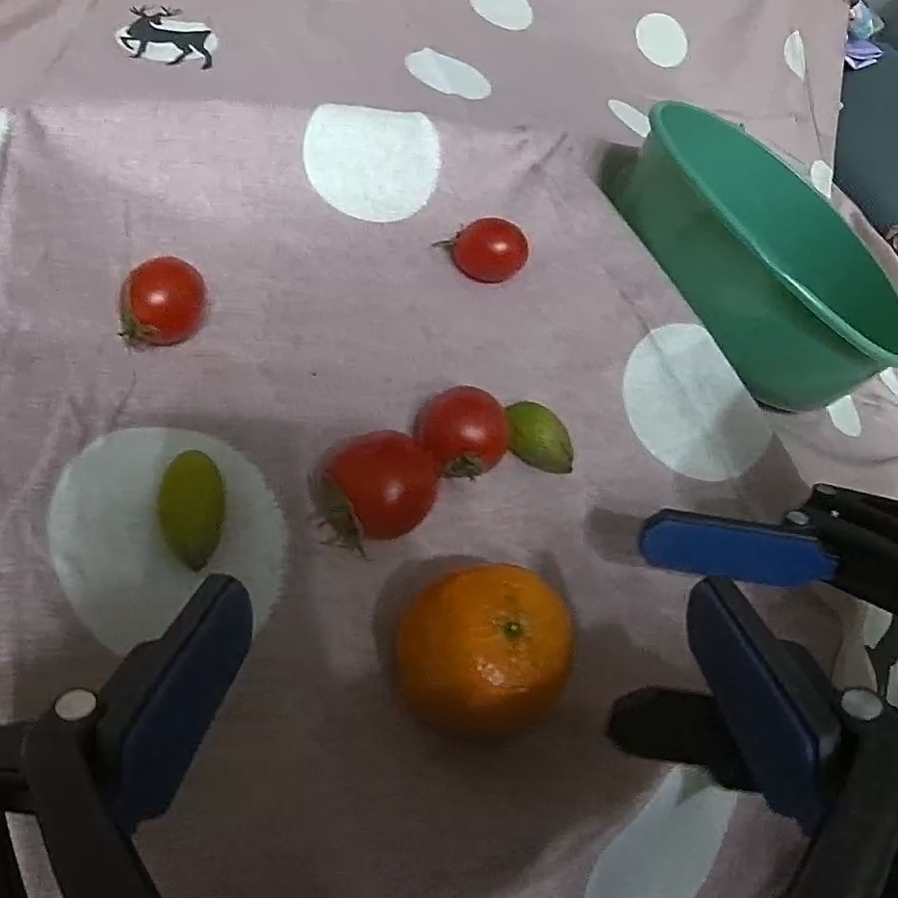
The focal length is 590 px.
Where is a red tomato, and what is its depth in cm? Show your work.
Pixel: (462, 423)
Edge pixels: (438, 394), (492, 467)
Apparent size = √((492 − 438)² + (467 − 394)²) = 91 px
Physical size ≈ 2.7 cm
Distance = focal length × physical size / apparent size = 590 × 2.7 / 91 = 17.5 cm
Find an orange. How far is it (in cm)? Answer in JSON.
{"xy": [483, 645], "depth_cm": 12.3}
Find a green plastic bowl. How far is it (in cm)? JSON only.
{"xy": [777, 276], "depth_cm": 21.9}
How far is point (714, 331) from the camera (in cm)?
25.9
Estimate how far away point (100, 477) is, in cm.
13.2
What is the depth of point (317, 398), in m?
0.18
